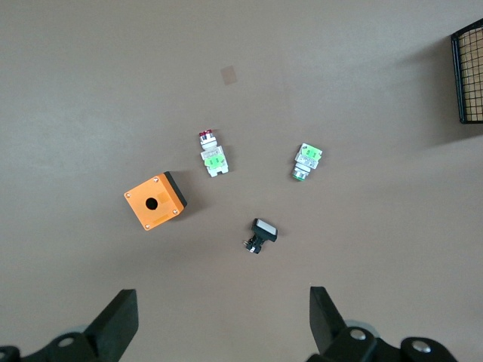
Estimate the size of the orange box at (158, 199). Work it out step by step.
Real size: about 8.8 cm
Edges: (135, 213), (178, 188)
Size in pixels = sqrt((178 - 135)^2 + (213 - 188)^2) = 50 px
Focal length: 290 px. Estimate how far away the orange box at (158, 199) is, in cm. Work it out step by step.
Depth = focal length * real size / size in pixels = 290 * 8.8 / 50 = 51.0 cm
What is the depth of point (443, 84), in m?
0.513
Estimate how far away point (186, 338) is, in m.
0.622
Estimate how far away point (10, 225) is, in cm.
58.7
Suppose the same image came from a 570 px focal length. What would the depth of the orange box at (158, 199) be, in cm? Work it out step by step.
Depth = focal length * real size / size in pixels = 570 * 8.8 / 50 = 100.3 cm
